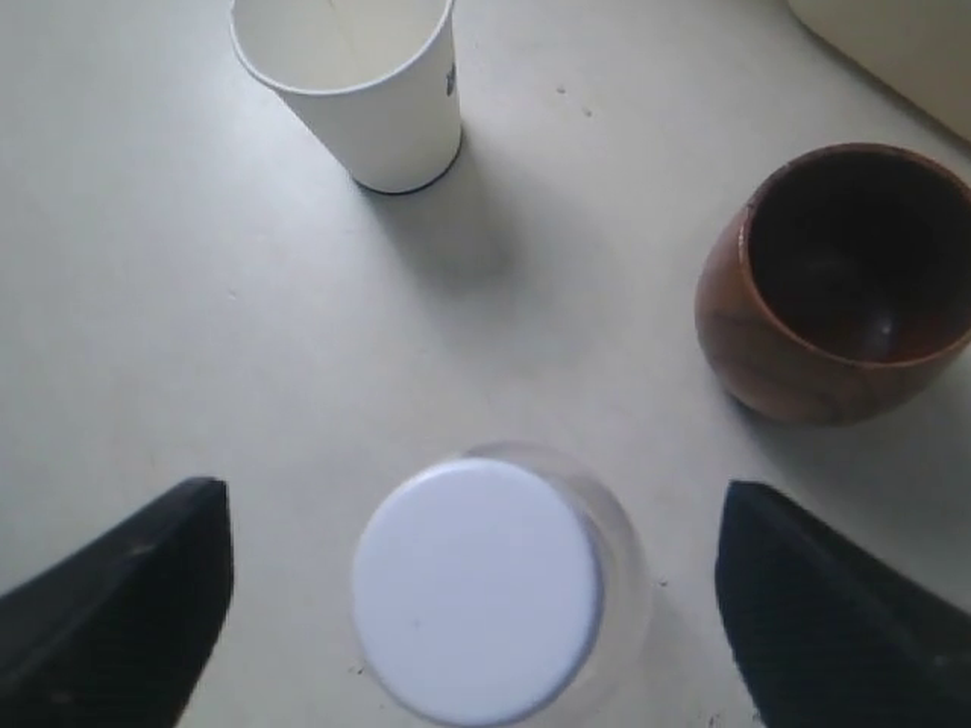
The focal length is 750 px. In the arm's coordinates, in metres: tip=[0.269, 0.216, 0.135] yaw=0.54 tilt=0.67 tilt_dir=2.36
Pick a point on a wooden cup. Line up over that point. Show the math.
Wooden cup: pixel (835, 296)
Spot straight below the gripper: (479, 531)
Gap right in the picture ~ 0.098 m
Gap up in the picture ~ 0.084 m
Picture right, in the arm's axes = (cos(yaw), sin(yaw)) = (cos(0.54), sin(0.54)) = (0.858, 0.514)
Picture up, in the arm's axes = (-sin(yaw), cos(yaw)) = (-0.514, 0.858)
Move = gap right * picture right + gap up * picture up = 0.098 * (0.858, 0.514) + 0.084 * (-0.514, 0.858) = (0.041, 0.122) m
New position = tip + move = (0.269, 0.216) + (0.041, 0.122) = (0.310, 0.338) m
Length of the move = sqrt(0.041**2 + 0.122**2) = 0.129 m
Lined up already (within 0.02 m)? 0.129 >= 0.02, so no
